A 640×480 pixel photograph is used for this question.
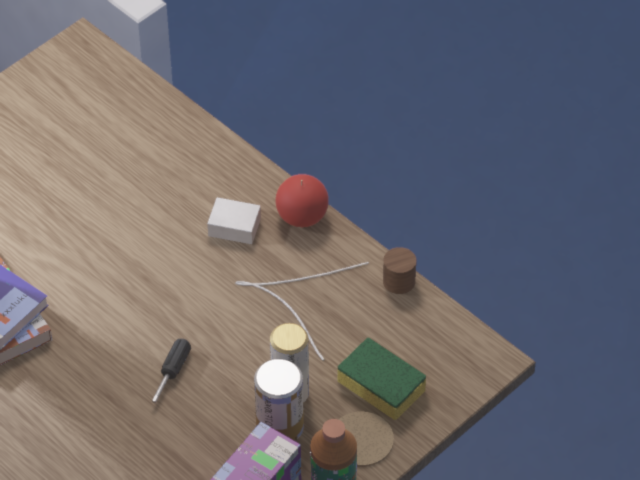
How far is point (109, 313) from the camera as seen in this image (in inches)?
134.72

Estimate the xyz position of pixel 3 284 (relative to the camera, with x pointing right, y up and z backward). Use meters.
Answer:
(-0.457, -0.064, -3.392)

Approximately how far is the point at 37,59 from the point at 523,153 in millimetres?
1431

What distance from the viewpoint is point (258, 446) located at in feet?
10.349

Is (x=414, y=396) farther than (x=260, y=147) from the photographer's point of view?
No

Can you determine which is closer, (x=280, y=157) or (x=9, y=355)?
(x=9, y=355)

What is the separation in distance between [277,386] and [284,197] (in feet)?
1.282

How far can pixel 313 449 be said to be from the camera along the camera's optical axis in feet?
10.345

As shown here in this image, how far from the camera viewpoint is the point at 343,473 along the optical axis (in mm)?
3163

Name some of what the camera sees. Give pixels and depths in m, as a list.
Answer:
- sponge (381,378): 3.303 m
- box (234,220): 3.493 m

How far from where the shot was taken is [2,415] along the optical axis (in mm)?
3309

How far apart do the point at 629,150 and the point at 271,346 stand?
182.8cm

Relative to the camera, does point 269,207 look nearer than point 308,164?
Yes

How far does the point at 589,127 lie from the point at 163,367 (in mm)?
1818

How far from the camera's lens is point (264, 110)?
16.251ft

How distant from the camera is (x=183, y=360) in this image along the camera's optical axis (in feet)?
10.991

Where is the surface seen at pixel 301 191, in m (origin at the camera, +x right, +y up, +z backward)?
(-0.027, 0.072, -3.473)

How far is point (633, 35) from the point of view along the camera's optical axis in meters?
5.088
